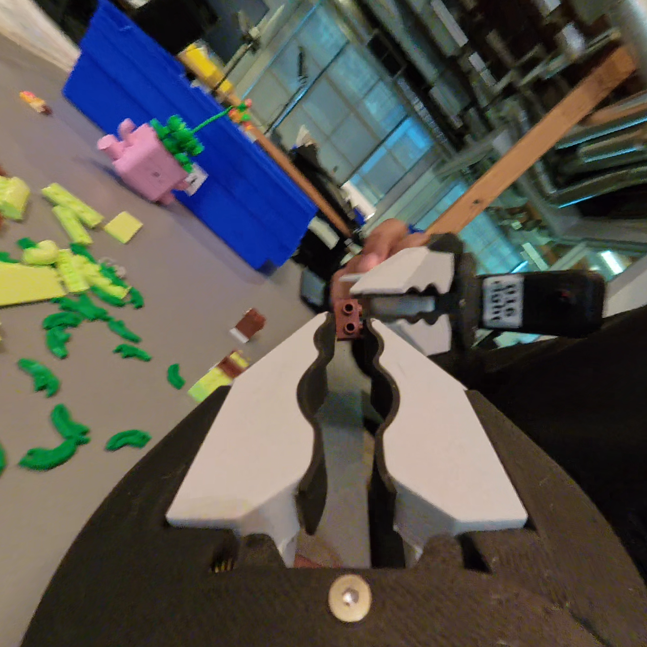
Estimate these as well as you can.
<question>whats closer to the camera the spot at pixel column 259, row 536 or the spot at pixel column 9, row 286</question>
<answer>the spot at pixel column 259, row 536</answer>
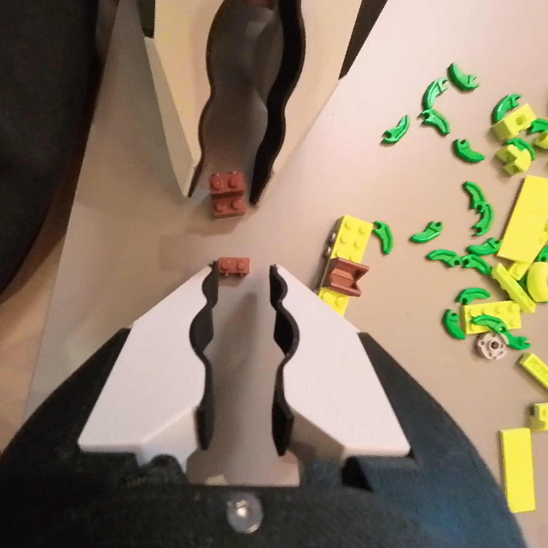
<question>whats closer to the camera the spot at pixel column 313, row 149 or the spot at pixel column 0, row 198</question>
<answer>the spot at pixel column 0, row 198</answer>
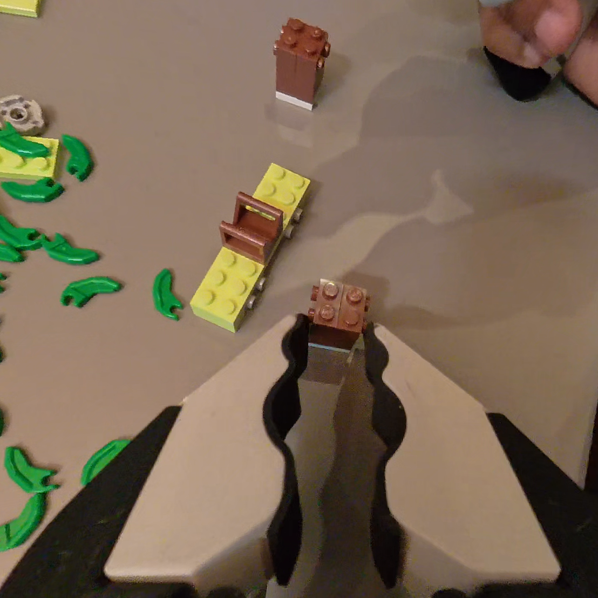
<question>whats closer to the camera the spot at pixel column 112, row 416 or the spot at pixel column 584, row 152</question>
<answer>the spot at pixel column 112, row 416</answer>
